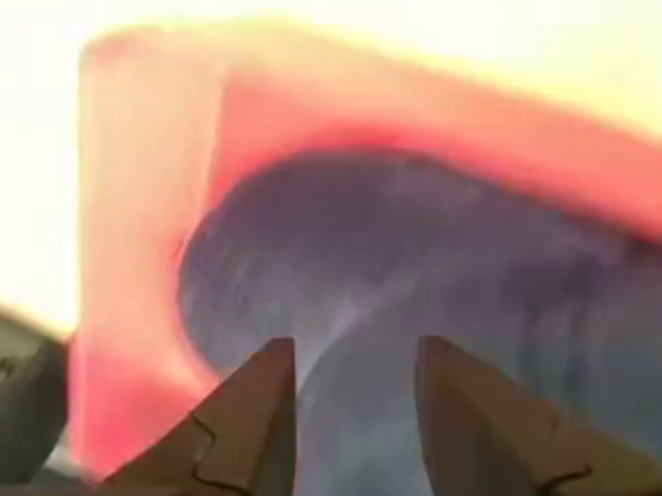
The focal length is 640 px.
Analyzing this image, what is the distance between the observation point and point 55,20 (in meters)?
0.22

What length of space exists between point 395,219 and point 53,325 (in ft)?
0.69

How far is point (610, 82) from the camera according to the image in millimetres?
171

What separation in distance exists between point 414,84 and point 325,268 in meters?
0.06

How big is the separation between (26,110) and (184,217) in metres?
0.08

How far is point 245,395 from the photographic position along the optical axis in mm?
80

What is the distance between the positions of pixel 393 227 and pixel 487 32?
5.8cm

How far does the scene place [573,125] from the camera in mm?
177

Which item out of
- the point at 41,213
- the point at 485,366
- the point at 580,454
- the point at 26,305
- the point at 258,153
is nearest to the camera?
the point at 580,454

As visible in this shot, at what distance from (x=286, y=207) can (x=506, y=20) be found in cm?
8.0

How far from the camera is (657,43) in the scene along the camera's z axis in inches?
6.42

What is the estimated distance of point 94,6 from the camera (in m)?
0.21

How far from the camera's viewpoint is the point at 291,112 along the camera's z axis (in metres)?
0.20

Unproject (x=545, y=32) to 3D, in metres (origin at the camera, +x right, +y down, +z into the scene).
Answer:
(0.056, -0.056, 0.170)

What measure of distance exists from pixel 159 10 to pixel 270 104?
4.8 centimetres

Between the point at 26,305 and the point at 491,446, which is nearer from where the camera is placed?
the point at 491,446

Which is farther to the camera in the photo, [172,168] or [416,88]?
[172,168]

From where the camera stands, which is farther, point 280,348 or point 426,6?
point 426,6

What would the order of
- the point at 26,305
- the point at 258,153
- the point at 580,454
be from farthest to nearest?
the point at 26,305, the point at 258,153, the point at 580,454

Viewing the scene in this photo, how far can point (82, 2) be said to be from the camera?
210 mm

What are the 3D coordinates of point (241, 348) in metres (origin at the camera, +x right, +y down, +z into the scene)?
(-0.029, 0.032, 0.198)

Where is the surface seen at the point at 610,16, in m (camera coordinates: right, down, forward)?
(0.069, -0.058, 0.163)

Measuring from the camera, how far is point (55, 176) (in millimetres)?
257
